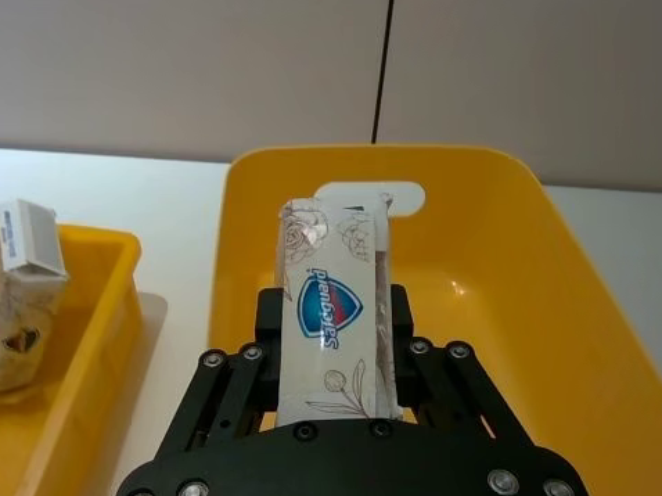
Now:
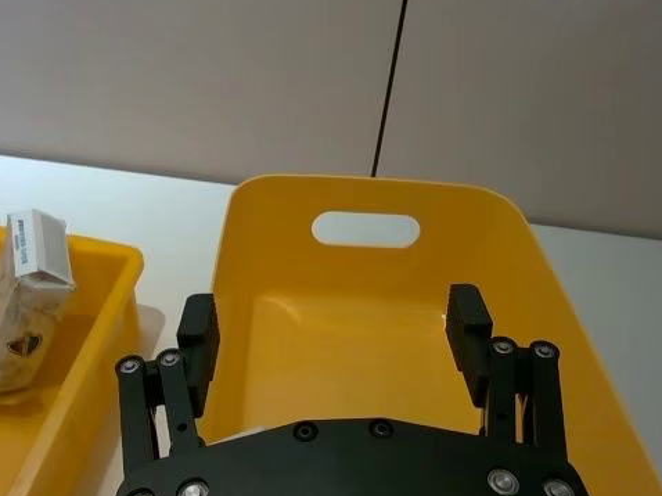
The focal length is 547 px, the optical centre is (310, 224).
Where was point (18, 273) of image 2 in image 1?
[7, 267]
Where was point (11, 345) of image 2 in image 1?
[7, 342]
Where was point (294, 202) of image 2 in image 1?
[293, 175]
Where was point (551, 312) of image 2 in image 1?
[571, 273]
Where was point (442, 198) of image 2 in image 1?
[448, 161]
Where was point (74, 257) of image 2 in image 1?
[66, 246]
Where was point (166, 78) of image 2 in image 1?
[152, 54]
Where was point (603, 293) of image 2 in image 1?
[619, 250]
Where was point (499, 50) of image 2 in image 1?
[499, 1]
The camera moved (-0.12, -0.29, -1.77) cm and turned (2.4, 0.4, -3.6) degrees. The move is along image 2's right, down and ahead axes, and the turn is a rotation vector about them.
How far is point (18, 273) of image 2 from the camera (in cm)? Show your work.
Match in image 1: (7, 267)
Lens distortion: small
With the camera's turn undone = (7, 267) rotated by (-2.4, -0.4, 3.6) degrees = (-2, 271)
Parallax in x = -2 - 18 = -20 px
Pixels from centre = -2 - 310 = -312 px
Depth = (focal length * move right - pixels from centre * move ahead) / parallax = (547 * (-0.12) - (-312) * (-1.77)) / (-20) = (-65.64 - 552.24) / (-20) = -617.88 / (-20) = 30.9 cm
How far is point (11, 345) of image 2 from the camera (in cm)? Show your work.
Match in image 1: (7, 342)
Lens distortion: small
With the camera's turn undone = (7, 342) rotated by (-2.4, -0.4, 3.6) degrees = (-8, 347)
Parallax in x = -8 - 11 = -19 px
Pixels from centre = -8 - 310 = -318 px
Depth = (focal length * move right - pixels from centre * move ahead) / parallax = (547 * (-0.12) - (-318) * (-1.77)) / (-19) = (-65.64 - 562.86) / (-19) = -628.5 / (-19) = 33.1 cm
